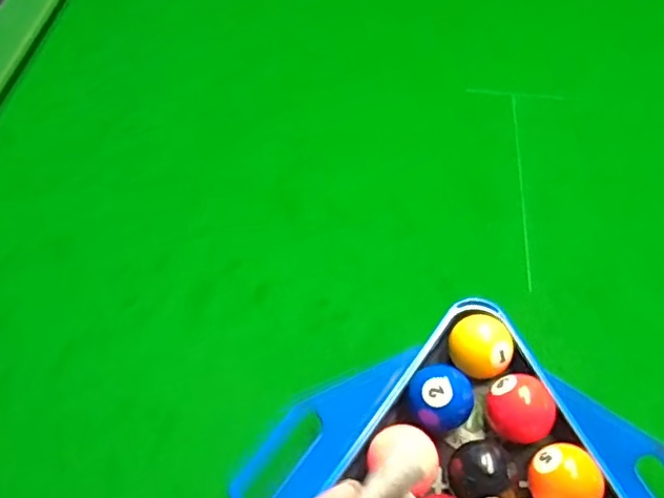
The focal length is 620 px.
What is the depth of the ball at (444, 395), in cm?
52.6
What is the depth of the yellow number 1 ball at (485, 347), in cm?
55.9
